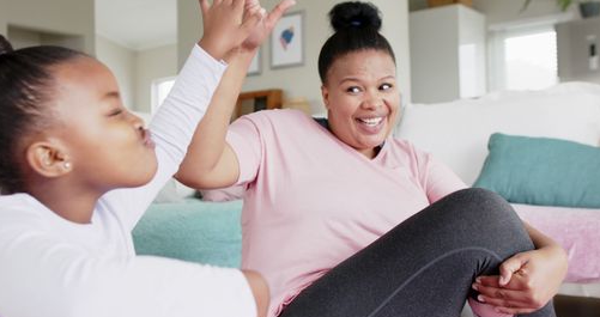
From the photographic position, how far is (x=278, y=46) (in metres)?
6.18

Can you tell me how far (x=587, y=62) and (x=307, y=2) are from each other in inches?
103

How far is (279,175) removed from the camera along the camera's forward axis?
1.18 metres

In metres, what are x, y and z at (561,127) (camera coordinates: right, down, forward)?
(1.00, -0.12, 2.74)

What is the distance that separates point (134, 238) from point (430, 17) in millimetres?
5985

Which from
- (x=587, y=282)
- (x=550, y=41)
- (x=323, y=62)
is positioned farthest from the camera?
(x=550, y=41)

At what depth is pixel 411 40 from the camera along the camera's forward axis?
772cm

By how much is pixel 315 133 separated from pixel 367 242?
22 cm

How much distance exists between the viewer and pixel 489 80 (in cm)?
803

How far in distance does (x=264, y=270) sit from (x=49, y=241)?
21.5 inches

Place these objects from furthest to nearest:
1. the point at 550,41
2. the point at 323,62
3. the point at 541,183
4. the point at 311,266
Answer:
the point at 550,41 > the point at 541,183 > the point at 323,62 > the point at 311,266

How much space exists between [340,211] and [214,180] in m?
0.21

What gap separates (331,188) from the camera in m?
1.16

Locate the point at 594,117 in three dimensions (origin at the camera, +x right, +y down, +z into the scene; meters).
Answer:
(1.12, -0.16, 2.73)

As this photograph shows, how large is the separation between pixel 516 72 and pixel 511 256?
723 cm

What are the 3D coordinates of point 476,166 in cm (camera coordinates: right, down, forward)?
(70, 3, 283)

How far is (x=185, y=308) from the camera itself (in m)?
0.61

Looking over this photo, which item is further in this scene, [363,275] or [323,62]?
[323,62]

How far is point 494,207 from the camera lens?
3.43 feet

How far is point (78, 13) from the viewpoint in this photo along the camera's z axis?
802 centimetres

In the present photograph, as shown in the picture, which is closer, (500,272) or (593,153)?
(500,272)

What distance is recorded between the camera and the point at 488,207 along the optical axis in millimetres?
1040
